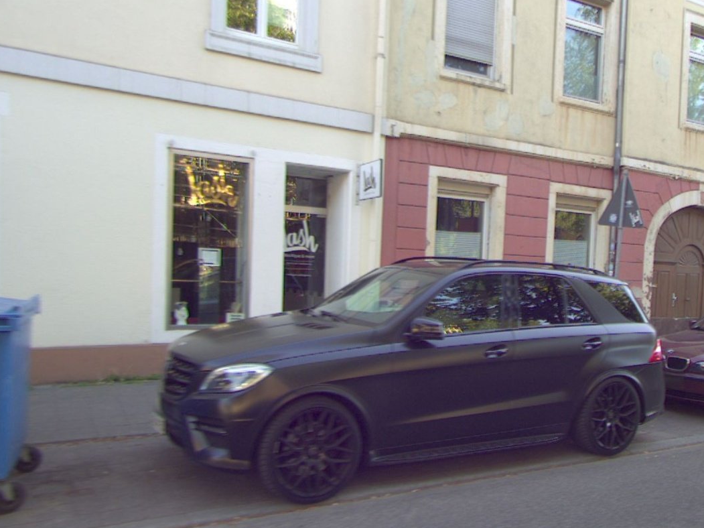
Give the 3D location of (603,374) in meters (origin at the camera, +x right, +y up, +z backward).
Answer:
(2.29, -0.96, -5.75)

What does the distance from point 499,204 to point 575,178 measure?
173cm

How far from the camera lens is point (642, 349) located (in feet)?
19.9

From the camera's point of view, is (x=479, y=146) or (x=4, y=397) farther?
(x=479, y=146)

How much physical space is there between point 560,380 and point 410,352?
148 centimetres

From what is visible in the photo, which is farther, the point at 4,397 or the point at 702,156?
the point at 702,156

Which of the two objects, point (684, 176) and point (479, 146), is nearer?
point (479, 146)

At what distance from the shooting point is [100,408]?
7.19 metres

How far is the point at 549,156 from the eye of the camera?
11.4 m

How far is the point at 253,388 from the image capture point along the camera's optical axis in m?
4.47

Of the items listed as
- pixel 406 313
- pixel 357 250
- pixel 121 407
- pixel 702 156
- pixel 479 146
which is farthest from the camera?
pixel 702 156

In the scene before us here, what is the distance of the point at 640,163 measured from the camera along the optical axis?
12.0 m

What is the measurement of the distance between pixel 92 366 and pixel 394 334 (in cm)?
488

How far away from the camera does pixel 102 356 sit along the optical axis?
8443mm

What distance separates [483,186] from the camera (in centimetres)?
1115

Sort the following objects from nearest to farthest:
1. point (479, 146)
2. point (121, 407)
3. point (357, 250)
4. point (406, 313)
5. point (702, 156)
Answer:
1. point (406, 313)
2. point (121, 407)
3. point (357, 250)
4. point (479, 146)
5. point (702, 156)

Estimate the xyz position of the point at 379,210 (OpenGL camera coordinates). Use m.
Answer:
(0.45, 0.78, -10.18)

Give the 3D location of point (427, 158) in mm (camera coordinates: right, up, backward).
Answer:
(1213, 1604, -10466)

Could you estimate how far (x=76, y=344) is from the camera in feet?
27.3

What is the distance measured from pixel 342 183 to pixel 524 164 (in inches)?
132

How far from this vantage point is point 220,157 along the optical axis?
9083 mm

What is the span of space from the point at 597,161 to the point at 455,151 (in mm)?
3039

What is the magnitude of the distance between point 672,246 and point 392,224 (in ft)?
20.9
